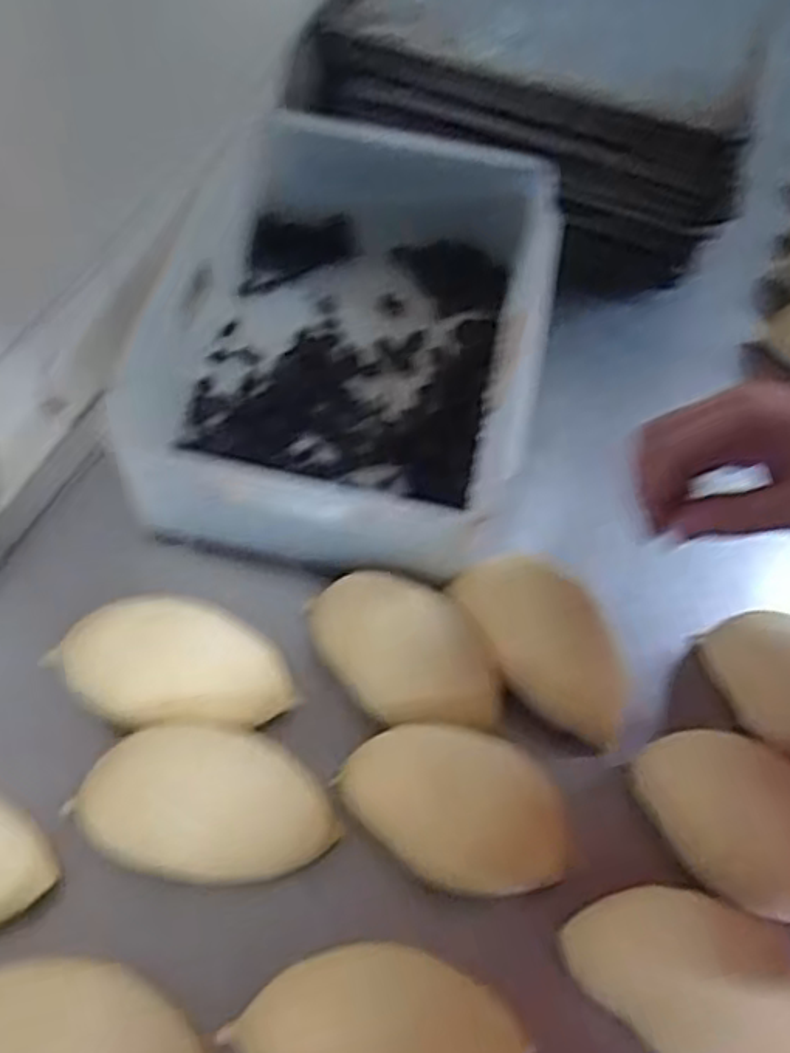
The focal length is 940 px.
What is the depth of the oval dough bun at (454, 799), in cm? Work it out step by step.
Edge pixels: (346, 808), (566, 808)
Physical span ≈ 11.9 cm
Apparent span = 566 − 346 = 220 px
Distance from the camera = focal length × physical span ÷ apparent span = 940 × 11.9 ÷ 220 = 50.8 cm
